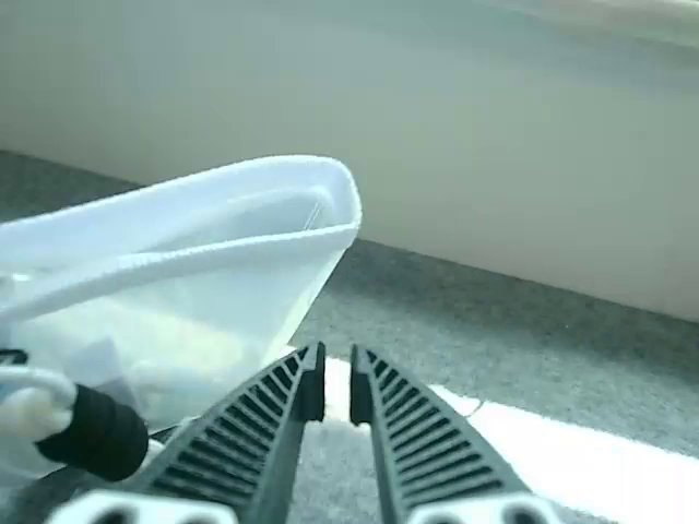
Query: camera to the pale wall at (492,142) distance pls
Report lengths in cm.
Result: 43.2 cm, roughly.
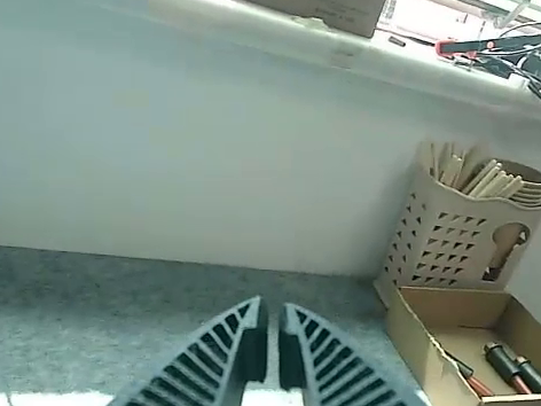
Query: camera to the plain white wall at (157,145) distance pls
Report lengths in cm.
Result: 48.7 cm, roughly.
